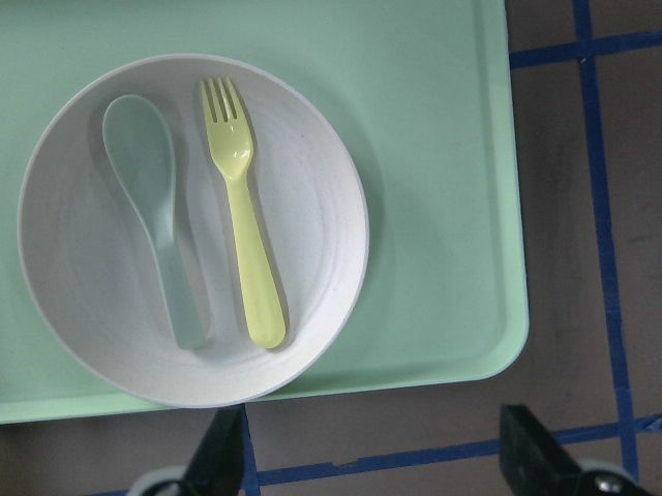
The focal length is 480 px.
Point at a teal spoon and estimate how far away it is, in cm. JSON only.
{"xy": [137, 134], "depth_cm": 27.7}
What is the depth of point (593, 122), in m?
0.287
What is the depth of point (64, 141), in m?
0.272
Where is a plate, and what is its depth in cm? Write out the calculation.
Position in the image: (86, 253)
Edges: (67, 104), (319, 356)
Size in pixels = sqrt((319 - 67)^2 + (356 - 104)^2) = 356 px
Real size: about 20.0 cm
Depth = focal length * real size / size in pixels = 480 * 20.0 / 356 = 27.0 cm
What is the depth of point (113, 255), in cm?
29.3
